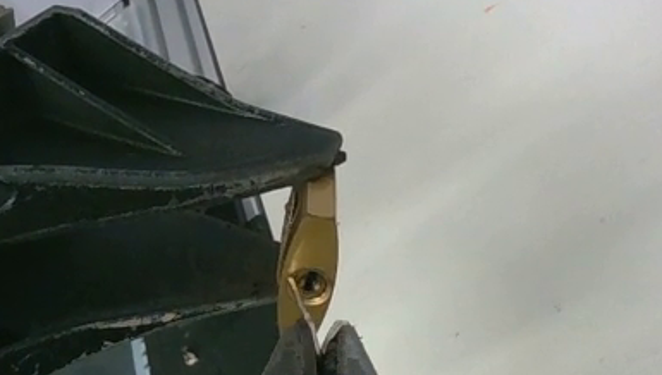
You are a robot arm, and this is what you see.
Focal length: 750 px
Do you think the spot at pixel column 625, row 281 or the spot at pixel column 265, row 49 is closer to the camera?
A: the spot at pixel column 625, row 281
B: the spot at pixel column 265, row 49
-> A
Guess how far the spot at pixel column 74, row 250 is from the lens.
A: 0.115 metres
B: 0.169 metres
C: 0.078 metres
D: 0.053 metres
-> B
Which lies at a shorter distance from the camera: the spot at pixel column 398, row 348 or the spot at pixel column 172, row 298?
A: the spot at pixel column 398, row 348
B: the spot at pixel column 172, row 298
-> B
